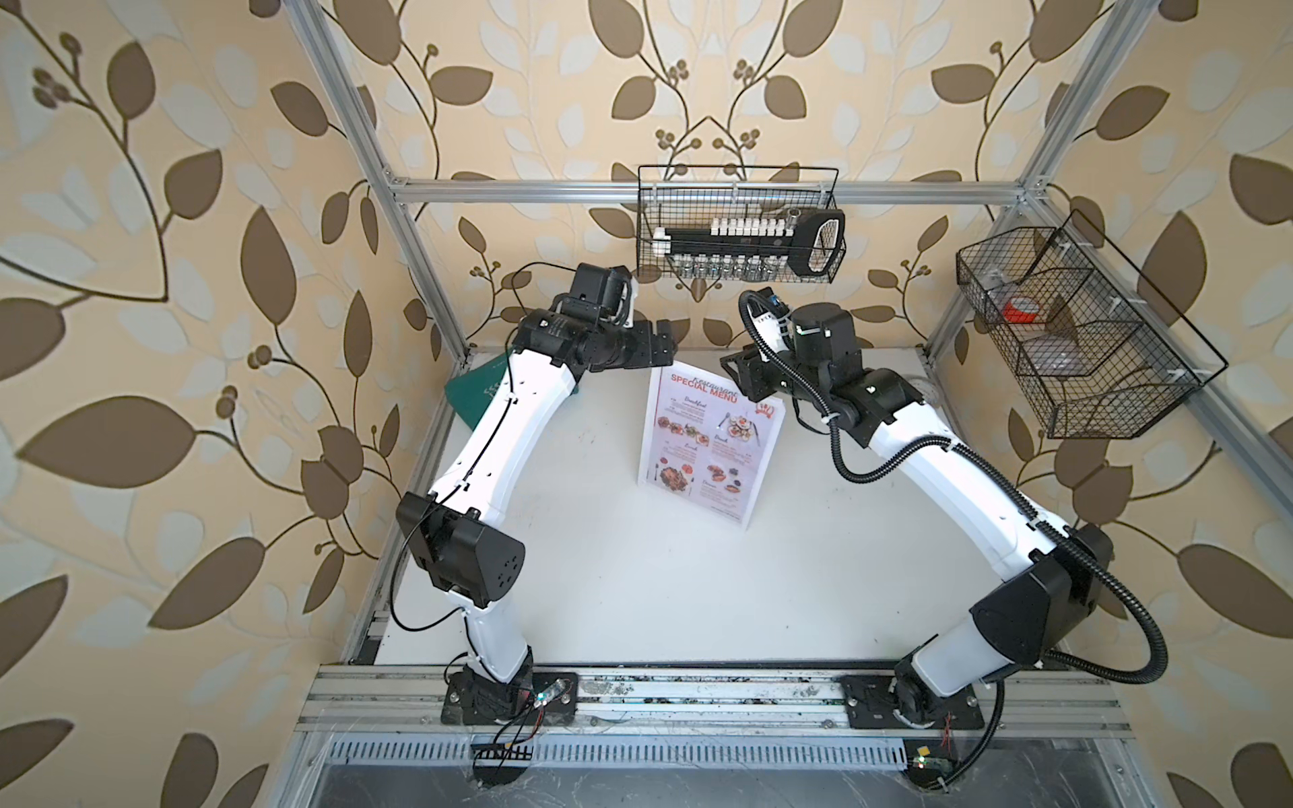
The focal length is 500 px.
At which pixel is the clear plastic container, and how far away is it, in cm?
(1048, 357), 73.9 cm
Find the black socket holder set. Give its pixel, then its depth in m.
(808, 242), 0.858 m
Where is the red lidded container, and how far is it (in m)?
(1019, 310), 0.822 m
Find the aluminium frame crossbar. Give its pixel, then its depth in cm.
(394, 190), 93.0 cm
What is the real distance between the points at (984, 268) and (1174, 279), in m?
0.251
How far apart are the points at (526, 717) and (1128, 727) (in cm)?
89.6
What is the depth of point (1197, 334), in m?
0.613
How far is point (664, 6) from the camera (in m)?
0.735
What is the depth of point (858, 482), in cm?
51.5
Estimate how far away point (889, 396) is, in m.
0.541
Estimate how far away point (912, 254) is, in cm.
105.8
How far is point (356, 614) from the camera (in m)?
0.880
